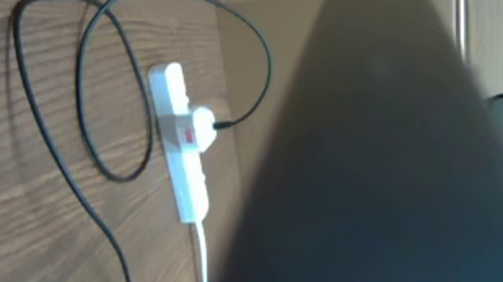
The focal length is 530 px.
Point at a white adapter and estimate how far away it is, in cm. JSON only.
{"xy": [188, 124], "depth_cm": 64.6}
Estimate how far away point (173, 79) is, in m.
0.650
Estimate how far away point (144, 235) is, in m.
0.587
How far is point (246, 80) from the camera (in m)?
1.007
